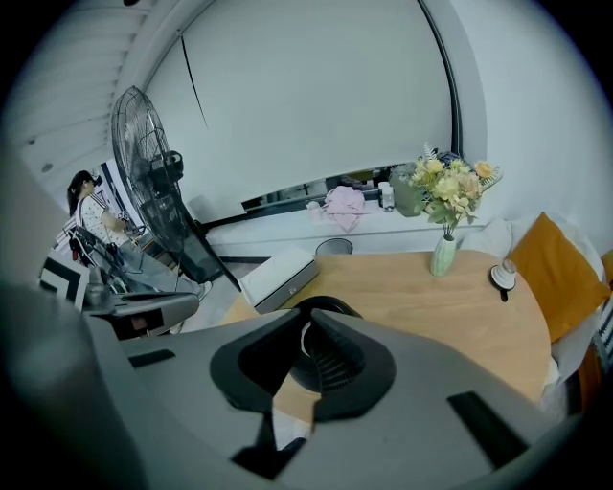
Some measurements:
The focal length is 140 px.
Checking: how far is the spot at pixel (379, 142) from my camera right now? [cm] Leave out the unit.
65
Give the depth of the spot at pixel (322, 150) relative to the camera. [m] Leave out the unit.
0.75
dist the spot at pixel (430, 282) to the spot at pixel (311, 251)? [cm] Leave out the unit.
76
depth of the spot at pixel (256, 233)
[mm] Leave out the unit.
1108
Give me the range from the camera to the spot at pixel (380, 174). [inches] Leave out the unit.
36
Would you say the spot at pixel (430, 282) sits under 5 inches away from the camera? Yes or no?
No
